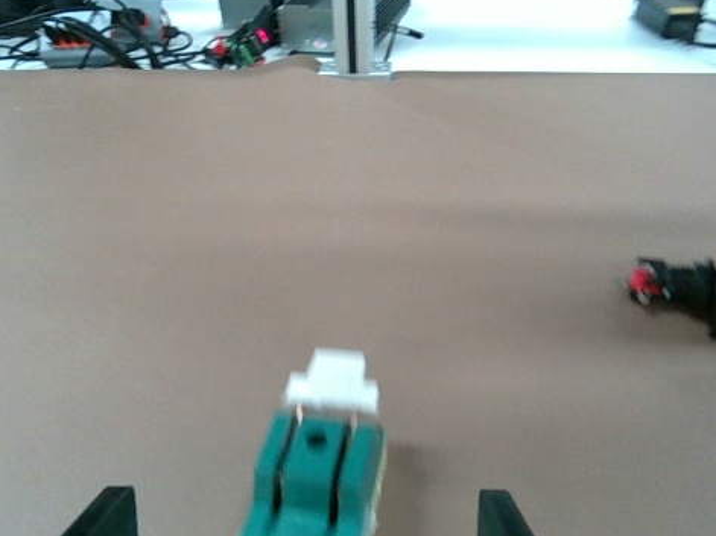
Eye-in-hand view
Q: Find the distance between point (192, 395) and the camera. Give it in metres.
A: 0.304 metres
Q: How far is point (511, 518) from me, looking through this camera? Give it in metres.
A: 0.130 metres
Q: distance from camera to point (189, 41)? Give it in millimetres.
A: 806 millimetres
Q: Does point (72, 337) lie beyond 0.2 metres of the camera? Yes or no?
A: yes
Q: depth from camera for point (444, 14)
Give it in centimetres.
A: 90.7 centimetres
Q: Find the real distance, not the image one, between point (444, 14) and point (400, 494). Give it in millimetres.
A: 818 millimetres
